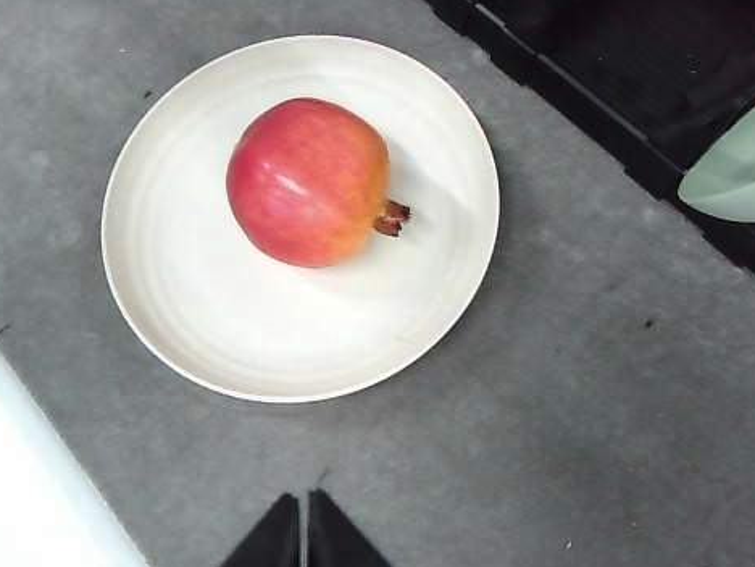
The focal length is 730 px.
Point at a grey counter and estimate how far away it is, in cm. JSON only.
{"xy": [578, 491], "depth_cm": 33.3}
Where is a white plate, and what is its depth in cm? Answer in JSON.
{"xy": [241, 320], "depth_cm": 37.6}
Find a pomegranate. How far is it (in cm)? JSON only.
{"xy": [312, 180], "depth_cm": 31.2}
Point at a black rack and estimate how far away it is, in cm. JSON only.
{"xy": [610, 70], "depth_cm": 38.6}
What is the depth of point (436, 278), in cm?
36.0
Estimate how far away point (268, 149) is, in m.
0.313
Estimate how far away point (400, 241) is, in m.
0.378
